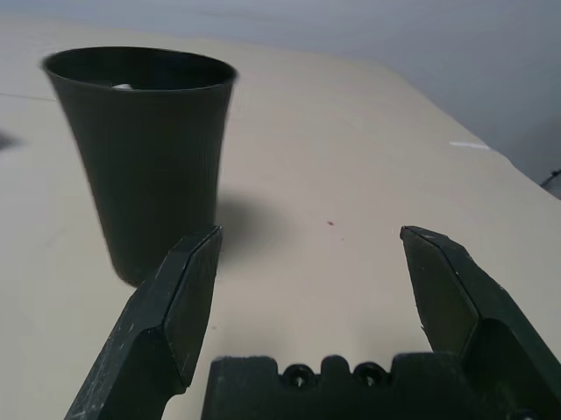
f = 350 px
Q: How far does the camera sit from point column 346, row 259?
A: around 241 mm
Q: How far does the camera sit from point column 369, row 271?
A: around 234 mm
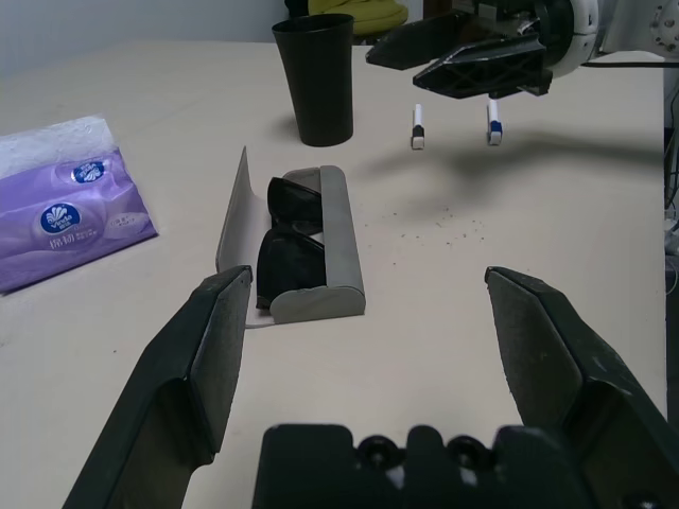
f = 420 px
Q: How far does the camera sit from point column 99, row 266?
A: around 324 mm
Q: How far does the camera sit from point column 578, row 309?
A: around 239 mm
